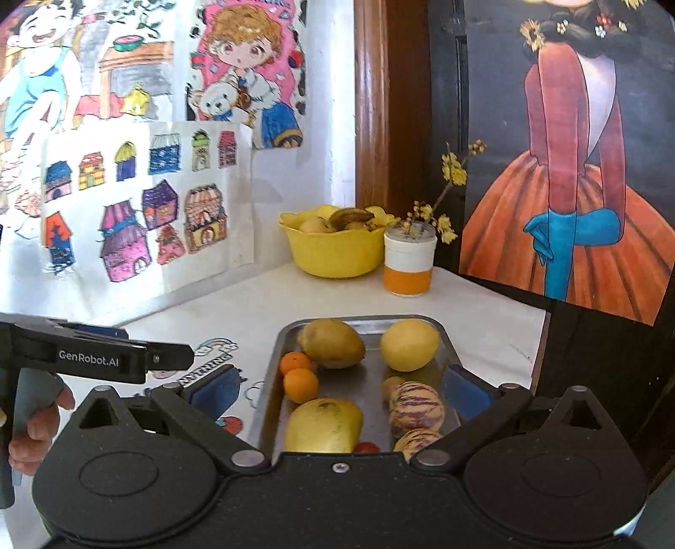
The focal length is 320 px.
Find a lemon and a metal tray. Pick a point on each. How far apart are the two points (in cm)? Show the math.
Lemon: pixel (409, 343), depth ≈ 30.0 cm
Metal tray: pixel (359, 384), depth ≈ 31.0 cm
Offset across the image ≈ 6.4 cm
Depth offset = 31.0 - 30.0 = 1.0 cm
Total distance = sqrt(offset across the image^2 + depth offset^2) = sqrt(6.4^2 + 1.0^2) = 6.5 cm
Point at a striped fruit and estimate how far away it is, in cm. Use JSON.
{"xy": [416, 406], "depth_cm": 22.2}
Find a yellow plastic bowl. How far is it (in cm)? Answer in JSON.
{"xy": [345, 254], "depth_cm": 49.3}
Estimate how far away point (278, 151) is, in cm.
52.9
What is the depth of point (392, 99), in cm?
53.1
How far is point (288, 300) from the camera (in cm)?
47.8
